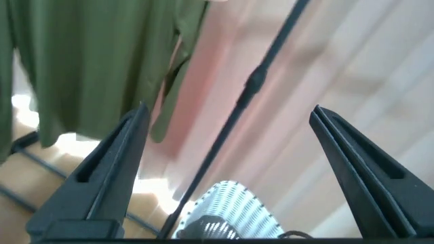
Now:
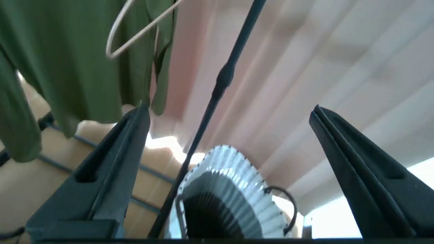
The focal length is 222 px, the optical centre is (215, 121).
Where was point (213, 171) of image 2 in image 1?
[214, 214]
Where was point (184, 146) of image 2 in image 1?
[175, 190]
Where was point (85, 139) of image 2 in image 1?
[58, 170]
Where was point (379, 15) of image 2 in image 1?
[395, 49]
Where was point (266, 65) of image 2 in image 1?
[280, 95]
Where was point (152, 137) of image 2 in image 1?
[139, 177]
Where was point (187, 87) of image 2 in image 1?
[191, 117]
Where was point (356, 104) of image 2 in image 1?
hidden
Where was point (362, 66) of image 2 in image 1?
[378, 101]
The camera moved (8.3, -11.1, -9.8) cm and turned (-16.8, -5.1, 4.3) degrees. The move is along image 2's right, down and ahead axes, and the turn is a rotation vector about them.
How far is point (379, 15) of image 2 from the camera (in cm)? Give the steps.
In image 1: (395, 49)
Lens distortion: small
Corrected for the turn = (395, 49) rotated by (16.8, 5.1, -4.3) degrees = (458, -64)
Parallax in x = 458 − 379 = 79 px
Pixels from centre = 458 − 215 = 243 px
Depth = (focal length × move right − pixels from centre × move ahead) ÷ parallax = (222 × 8.3 − 243 × (-9.8)) ÷ 79 = (1842.6 − (-2381.4)) ÷ 79 = 4224 ÷ 79 = 53.5 cm
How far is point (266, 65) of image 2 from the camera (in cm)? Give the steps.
In image 1: (280, 95)
Lens distortion: small
Corrected for the turn = (280, 95) rotated by (16.8, 5.1, -4.3) degrees = (304, 16)
Parallax in y = 16 − 65 = -49 px
Pixels from centre = 16 − 121 = -105 px
Depth = (focal length × move down − pixels from centre × move ahead) ÷ parallax = (222 × (-11.1) − (-105) × (-9.8)) ÷ (-49) = (-2464.2 − 1029) ÷ (-49) = -3493.2 ÷ (-49) = 71.3 cm
